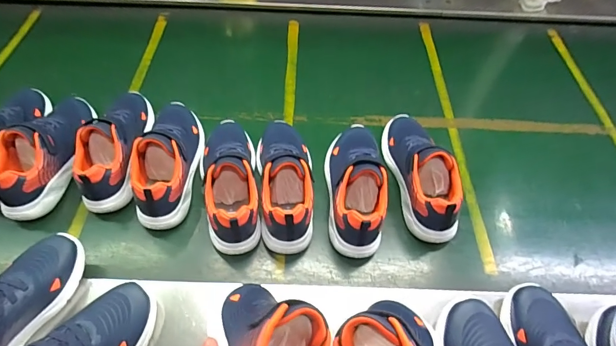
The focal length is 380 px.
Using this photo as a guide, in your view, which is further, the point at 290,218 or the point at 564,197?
the point at 564,197

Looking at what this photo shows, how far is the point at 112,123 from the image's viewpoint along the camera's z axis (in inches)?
24.44

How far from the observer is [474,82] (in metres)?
1.202

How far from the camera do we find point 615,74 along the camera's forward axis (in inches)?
38.39

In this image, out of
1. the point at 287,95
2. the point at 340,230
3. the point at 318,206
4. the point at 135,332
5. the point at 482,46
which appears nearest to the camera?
the point at 135,332

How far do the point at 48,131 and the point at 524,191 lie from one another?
0.871 m

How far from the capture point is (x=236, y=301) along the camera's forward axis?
1.489 ft

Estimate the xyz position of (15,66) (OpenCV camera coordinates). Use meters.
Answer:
(-0.673, -0.245, 0.840)

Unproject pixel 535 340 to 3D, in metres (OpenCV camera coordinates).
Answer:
(0.295, 0.220, 0.500)

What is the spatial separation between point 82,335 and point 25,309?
9.4cm

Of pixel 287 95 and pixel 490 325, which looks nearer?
pixel 490 325

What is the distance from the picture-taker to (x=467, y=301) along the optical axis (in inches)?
20.74

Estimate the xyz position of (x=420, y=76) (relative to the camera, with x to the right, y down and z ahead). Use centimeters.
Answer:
(26.2, -22.3, 90.7)

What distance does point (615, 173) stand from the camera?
0.758 m

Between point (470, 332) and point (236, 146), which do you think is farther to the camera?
point (236, 146)

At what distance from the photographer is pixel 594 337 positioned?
20.89 inches

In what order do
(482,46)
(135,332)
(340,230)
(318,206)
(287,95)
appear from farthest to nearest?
1. (482,46)
2. (287,95)
3. (318,206)
4. (340,230)
5. (135,332)

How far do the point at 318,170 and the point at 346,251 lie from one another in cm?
18.0

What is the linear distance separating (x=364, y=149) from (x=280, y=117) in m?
0.209

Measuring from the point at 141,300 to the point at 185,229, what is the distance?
16.2 cm

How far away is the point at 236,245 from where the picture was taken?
0.597 m

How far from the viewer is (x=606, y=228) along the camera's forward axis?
68.7cm

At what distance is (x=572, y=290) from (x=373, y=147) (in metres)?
0.391
